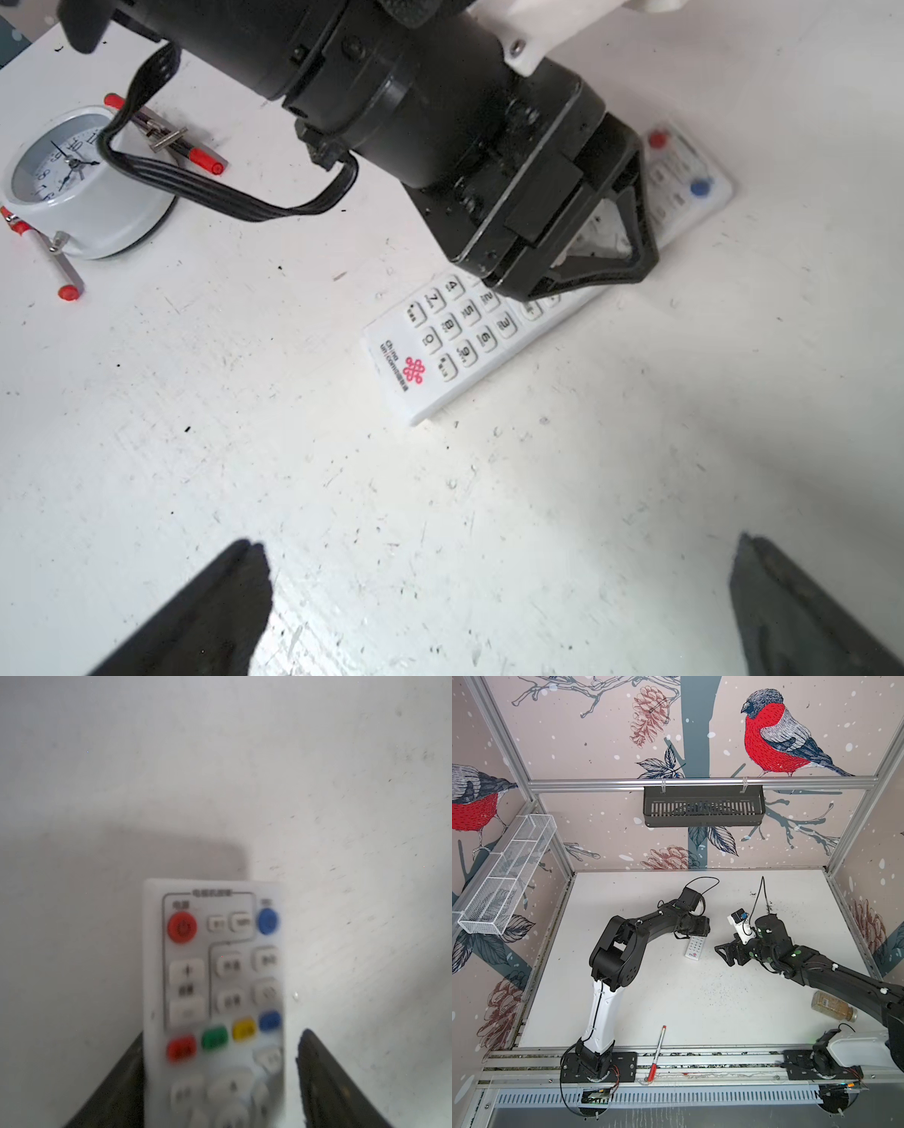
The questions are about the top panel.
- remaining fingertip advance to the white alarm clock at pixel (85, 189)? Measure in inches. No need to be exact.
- 9 in
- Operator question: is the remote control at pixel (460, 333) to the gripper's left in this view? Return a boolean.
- True
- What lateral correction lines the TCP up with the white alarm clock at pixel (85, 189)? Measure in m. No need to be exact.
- 0.23 m to the left
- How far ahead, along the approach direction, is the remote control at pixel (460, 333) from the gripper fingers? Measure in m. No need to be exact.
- 0.15 m
